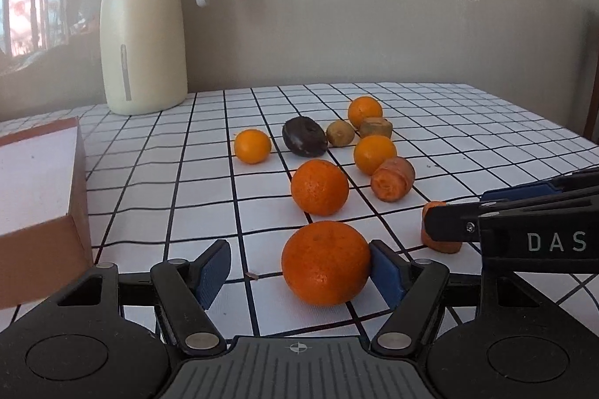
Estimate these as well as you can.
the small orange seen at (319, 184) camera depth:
21 cm
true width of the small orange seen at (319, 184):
4 cm
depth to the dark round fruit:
30 cm
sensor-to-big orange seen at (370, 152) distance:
26 cm
